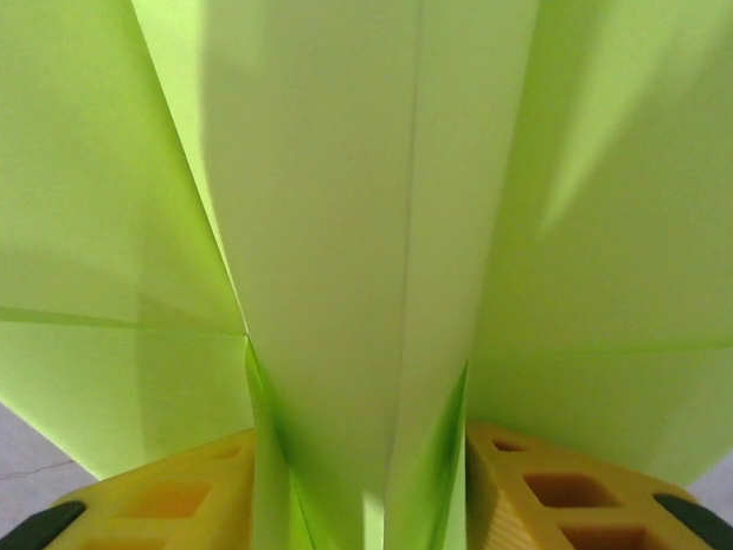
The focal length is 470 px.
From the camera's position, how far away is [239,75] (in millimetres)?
65

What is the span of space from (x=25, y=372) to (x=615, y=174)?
0.105m

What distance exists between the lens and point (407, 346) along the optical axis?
7.5cm

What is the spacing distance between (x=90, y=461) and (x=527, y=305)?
3.48 inches

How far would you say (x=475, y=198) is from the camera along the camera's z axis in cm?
7.0

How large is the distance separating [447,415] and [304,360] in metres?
0.027

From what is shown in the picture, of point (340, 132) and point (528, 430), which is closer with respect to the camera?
point (340, 132)

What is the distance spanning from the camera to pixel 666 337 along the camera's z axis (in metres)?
0.077

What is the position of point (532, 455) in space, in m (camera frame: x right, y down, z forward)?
(0.027, 0.029, 0.075)

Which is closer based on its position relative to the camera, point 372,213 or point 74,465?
point 372,213

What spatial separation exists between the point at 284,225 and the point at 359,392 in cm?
3.1

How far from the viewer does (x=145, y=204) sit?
0.078 meters

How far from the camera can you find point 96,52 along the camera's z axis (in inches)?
2.80

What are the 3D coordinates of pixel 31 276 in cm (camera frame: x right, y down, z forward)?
(-5.8, 0.0, 7.9)

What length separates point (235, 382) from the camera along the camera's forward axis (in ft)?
0.289

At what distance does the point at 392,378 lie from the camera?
0.251 feet

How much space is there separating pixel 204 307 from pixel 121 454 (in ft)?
0.115

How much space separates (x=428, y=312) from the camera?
0.241ft

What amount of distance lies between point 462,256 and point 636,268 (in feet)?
0.092

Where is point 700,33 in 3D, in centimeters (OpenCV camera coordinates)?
(4.5, -3.2, 6.2)
